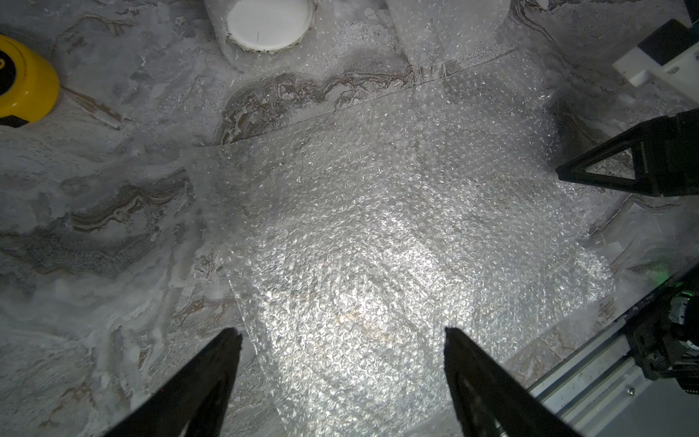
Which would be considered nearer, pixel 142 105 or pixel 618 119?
pixel 142 105

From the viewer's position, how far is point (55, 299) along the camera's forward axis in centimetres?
19.1

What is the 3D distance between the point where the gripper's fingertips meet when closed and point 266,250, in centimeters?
15.1

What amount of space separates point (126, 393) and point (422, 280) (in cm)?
27.5

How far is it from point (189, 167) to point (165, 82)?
73mm

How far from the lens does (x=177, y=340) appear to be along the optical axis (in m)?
0.207

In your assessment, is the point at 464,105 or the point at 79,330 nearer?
the point at 79,330

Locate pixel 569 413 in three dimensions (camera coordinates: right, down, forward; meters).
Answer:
(0.268, 0.228, 0.292)

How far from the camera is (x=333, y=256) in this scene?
23.9cm

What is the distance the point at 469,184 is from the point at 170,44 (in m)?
0.324

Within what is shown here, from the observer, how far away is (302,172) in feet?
0.779

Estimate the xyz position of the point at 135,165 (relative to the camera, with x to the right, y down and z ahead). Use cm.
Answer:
(-17.9, -3.6, 20.7)

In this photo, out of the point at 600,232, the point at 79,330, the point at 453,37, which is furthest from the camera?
the point at 600,232

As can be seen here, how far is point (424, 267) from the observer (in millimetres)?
259

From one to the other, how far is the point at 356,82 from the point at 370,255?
169mm

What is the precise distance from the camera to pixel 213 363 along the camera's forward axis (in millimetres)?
77

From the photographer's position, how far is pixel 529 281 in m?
0.288

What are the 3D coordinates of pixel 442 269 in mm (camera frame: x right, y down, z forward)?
(105, 60, 264)

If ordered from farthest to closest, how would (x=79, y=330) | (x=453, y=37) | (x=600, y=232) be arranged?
1. (x=600, y=232)
2. (x=453, y=37)
3. (x=79, y=330)

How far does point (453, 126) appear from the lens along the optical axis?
0.279 m

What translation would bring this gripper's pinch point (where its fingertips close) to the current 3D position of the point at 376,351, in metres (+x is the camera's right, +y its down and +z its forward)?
(0.030, 0.081, 0.147)

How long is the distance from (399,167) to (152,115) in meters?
0.233

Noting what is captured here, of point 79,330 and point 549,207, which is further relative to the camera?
point 549,207

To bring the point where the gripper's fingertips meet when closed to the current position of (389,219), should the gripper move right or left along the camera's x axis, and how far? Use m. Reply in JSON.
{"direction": "right", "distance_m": 0.045}

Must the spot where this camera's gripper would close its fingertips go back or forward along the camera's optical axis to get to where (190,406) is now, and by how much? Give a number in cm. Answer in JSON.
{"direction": "back", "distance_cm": 2.8}

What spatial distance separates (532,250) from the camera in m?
0.292

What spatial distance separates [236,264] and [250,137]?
0.110 metres
